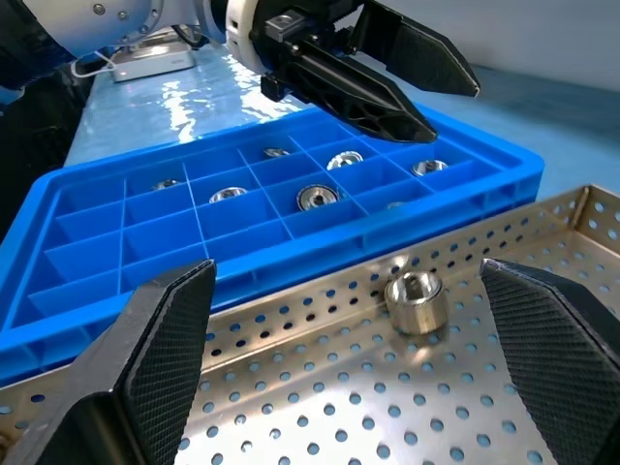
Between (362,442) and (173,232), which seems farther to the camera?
(173,232)

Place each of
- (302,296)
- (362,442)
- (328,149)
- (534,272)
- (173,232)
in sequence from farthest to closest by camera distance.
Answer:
(328,149)
(173,232)
(302,296)
(362,442)
(534,272)

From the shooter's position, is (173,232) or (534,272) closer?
(534,272)

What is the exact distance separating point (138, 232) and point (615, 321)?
0.299 meters

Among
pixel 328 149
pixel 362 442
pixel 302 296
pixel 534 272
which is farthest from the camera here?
pixel 328 149

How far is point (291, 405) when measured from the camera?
207 mm

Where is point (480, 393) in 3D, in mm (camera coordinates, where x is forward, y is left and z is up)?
(198, -92, -85)

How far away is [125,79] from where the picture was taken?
3.279 ft

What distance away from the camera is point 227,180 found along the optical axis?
0.363 metres

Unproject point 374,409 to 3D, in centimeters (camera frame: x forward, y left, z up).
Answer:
(19.9, -3.7, -9.3)

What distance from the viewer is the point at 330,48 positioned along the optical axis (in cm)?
20.0

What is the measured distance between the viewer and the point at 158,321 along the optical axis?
0.232 feet

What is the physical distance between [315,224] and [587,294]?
223mm

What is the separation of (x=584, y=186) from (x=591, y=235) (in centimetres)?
3.8

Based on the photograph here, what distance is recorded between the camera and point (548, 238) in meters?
0.287

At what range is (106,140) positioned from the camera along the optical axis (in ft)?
2.143

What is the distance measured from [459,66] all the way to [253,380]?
0.202 meters

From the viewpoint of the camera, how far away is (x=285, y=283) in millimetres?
229

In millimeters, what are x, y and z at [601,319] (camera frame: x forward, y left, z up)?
(68, -53, -16)

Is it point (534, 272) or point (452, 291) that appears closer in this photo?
point (534, 272)

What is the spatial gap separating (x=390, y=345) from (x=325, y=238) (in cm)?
7.5

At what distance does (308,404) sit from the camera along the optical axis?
0.206 m
